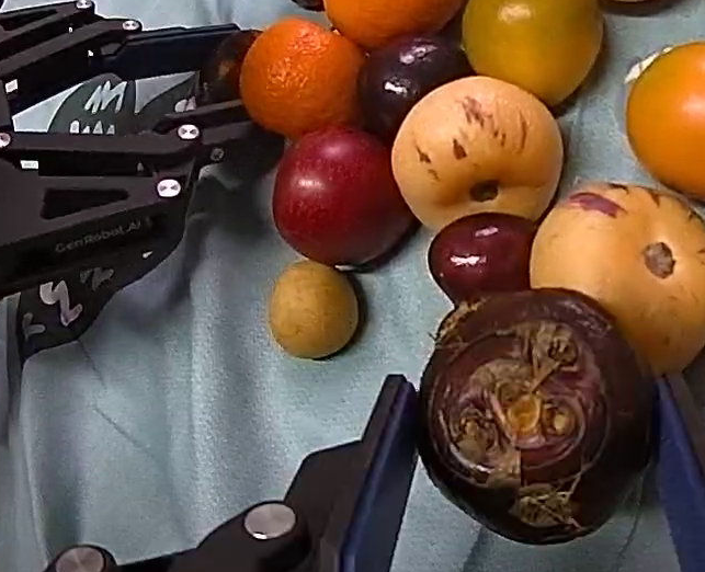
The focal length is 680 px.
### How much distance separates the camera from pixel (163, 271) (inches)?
9.8 inches.

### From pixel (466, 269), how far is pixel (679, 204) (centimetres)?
5.1 centimetres.

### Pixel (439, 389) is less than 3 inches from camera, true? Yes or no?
No.

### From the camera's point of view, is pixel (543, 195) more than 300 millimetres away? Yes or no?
No.

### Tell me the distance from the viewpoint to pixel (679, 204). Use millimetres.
133 millimetres.

